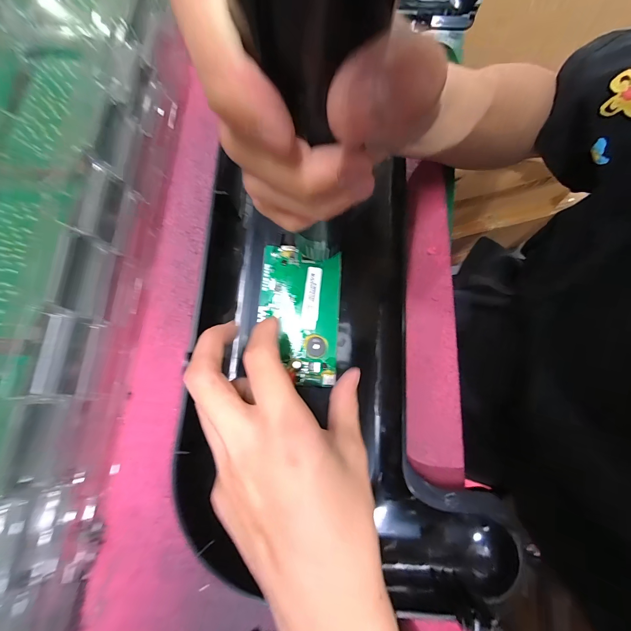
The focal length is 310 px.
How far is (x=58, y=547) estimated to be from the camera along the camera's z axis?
0.186 metres

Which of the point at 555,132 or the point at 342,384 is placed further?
the point at 555,132

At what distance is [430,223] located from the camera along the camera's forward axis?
0.257 meters

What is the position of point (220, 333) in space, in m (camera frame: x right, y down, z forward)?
(-0.055, 0.011, 0.178)

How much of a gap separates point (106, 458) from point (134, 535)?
56mm

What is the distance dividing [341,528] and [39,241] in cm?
24.7

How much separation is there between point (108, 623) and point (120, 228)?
10.54 inches

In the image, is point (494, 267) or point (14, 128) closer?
point (14, 128)

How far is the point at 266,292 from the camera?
23.5 centimetres

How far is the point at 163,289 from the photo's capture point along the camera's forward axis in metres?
0.245

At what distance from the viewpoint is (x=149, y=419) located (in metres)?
0.225

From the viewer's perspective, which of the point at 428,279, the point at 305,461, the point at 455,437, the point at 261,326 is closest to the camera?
the point at 305,461

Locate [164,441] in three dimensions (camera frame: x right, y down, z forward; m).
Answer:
(-0.108, 0.090, 0.219)

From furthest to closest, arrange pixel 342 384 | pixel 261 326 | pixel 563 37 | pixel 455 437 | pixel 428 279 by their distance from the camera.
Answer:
1. pixel 563 37
2. pixel 428 279
3. pixel 455 437
4. pixel 342 384
5. pixel 261 326

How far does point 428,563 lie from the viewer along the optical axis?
191mm

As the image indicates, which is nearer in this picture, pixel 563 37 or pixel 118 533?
pixel 118 533

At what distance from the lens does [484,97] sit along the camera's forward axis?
188 millimetres

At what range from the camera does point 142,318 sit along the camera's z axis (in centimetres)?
23.8

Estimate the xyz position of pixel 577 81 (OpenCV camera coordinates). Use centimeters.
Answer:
(18.4, -16.5, 21.4)

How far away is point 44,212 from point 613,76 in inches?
15.12

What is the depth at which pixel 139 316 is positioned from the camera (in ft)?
0.778

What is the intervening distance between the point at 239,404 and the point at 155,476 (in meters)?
0.122

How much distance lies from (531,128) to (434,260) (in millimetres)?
128
